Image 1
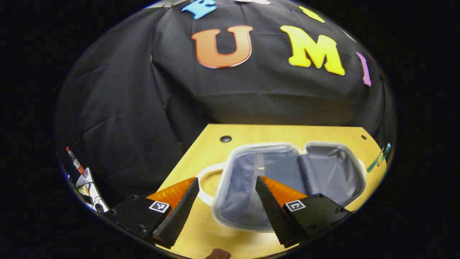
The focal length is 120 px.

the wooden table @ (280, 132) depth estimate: 48.2 centimetres
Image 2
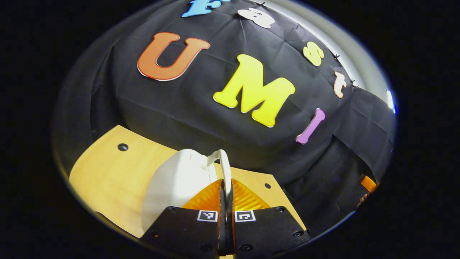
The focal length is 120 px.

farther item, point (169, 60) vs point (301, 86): Point (301, 86)
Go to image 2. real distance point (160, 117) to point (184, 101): 13.7 centimetres
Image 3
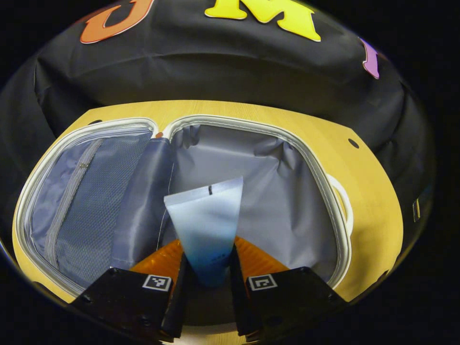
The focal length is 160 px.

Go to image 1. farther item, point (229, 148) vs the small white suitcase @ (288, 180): Point (229, 148)
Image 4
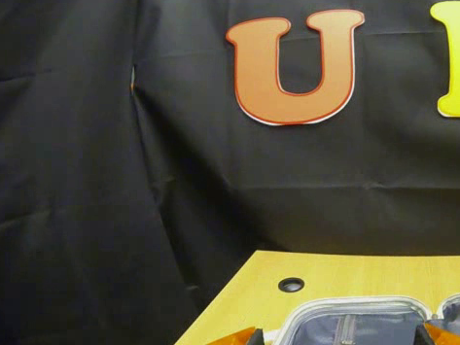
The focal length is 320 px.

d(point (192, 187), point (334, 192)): 34.5 centimetres
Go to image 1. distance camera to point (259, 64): 40.1 centimetres
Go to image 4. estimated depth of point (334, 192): 60.6 centimetres
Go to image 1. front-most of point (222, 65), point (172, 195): Point (172, 195)
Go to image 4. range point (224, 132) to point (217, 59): 19.7 centimetres
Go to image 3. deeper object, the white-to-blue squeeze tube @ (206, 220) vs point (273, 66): Point (273, 66)
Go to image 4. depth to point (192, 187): 76.0 centimetres
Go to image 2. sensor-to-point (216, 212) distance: 6.4 centimetres
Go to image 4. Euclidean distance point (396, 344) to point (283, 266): 34.9 centimetres
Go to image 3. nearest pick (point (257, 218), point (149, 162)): Point (149, 162)
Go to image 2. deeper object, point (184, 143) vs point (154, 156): Point (184, 143)
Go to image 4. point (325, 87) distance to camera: 58.0 centimetres
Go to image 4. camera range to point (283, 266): 62.0 centimetres
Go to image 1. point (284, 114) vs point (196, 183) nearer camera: Point (196, 183)
